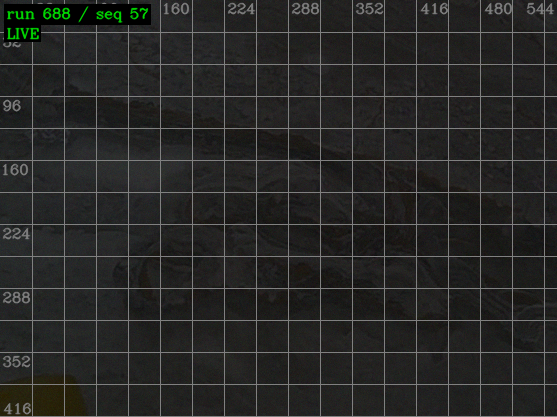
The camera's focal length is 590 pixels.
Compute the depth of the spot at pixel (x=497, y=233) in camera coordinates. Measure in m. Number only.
0.210

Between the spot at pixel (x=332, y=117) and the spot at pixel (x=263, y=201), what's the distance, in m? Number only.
0.045

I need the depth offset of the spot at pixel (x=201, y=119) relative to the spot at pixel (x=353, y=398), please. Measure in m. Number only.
0.030

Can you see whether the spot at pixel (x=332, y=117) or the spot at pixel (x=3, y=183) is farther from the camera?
spot at pixel (x=332, y=117)

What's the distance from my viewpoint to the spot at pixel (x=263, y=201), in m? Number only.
0.194

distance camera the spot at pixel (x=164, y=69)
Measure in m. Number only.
0.207

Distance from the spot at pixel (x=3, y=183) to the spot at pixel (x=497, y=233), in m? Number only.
0.161

